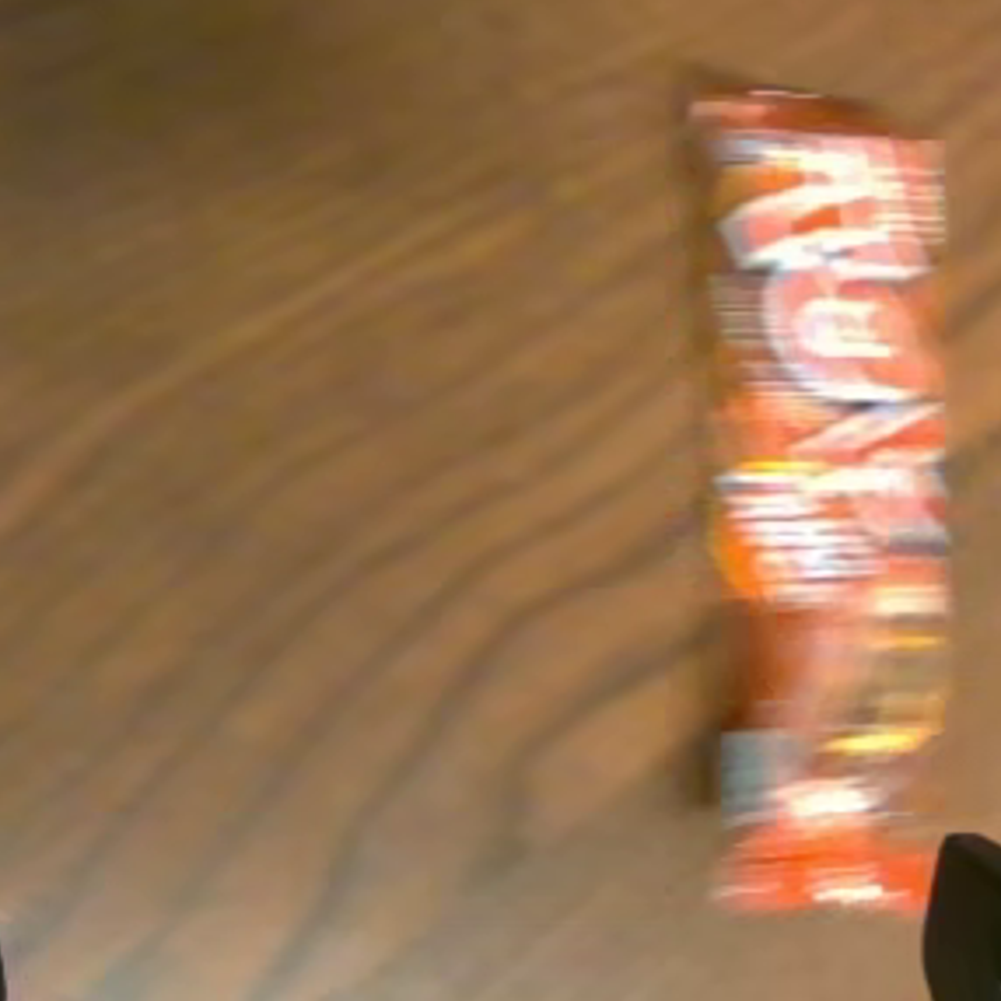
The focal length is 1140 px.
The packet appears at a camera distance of 10.3 inches.
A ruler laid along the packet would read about 7.4 inches.
